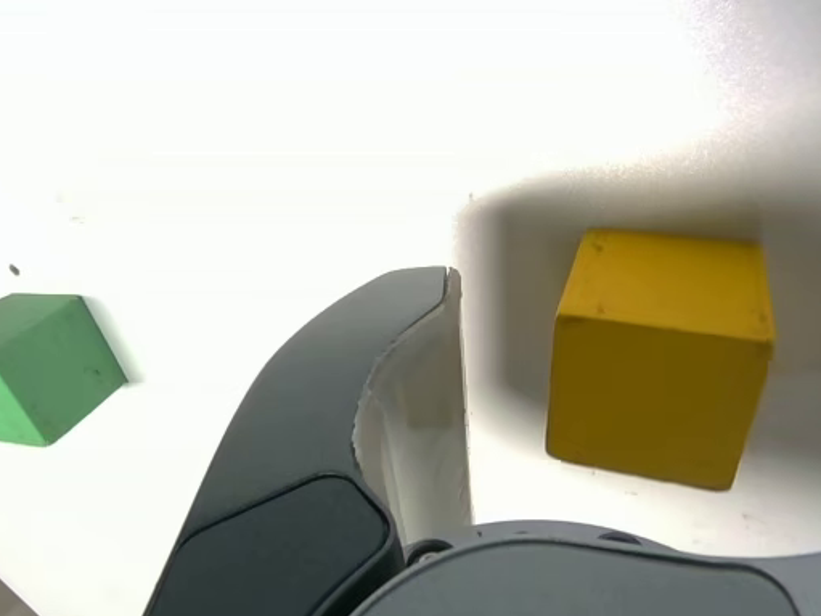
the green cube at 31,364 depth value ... 21 centimetres.
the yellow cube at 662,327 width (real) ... 4 centimetres.
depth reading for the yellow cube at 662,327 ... 12 centimetres.
